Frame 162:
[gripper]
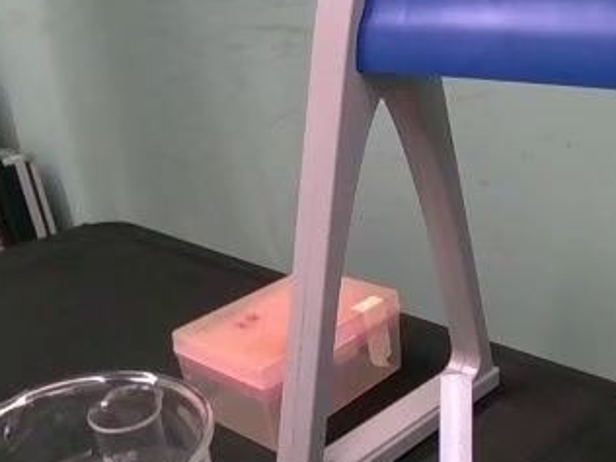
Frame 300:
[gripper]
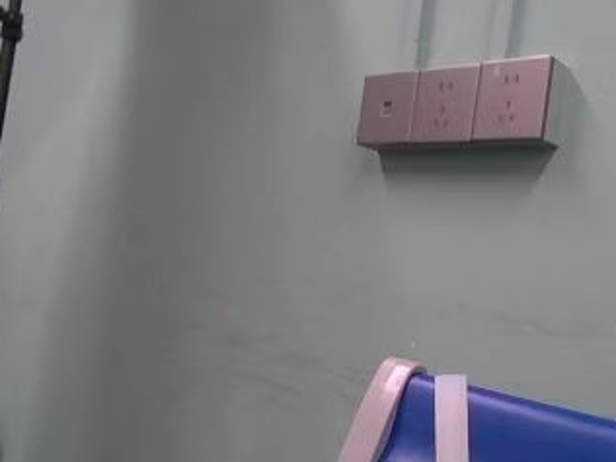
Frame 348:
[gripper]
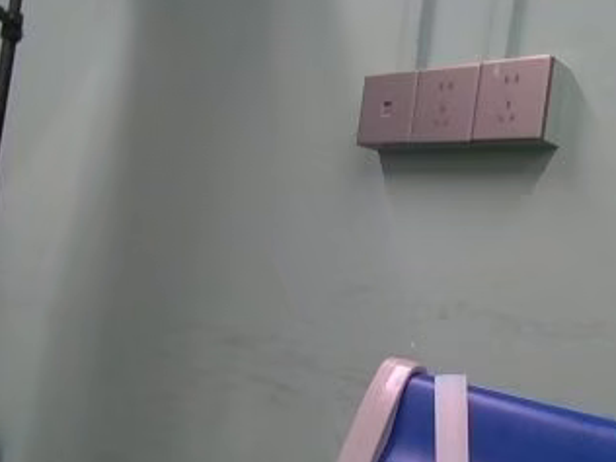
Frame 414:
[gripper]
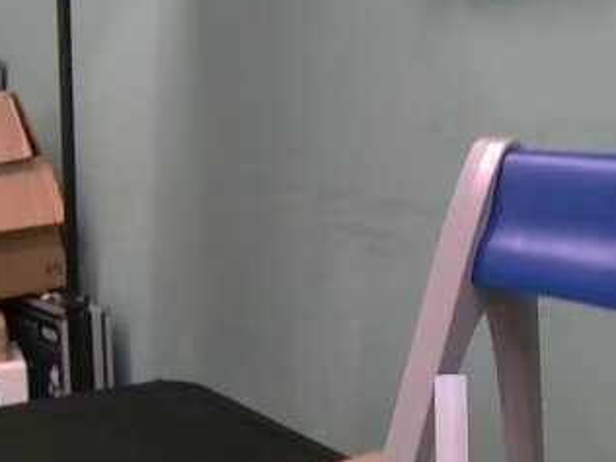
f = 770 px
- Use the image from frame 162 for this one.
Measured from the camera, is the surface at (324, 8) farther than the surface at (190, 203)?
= no
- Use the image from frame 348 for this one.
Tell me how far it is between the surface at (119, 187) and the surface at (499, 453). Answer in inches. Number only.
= 47.5
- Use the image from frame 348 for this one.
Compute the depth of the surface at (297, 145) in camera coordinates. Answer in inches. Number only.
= 43.6
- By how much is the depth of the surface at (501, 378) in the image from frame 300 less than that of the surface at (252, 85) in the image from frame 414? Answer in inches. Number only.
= 19.2
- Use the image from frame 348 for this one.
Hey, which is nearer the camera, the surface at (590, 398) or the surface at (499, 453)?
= surface at (499, 453)
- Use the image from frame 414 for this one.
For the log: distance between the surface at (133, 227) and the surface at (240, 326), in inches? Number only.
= 18.0
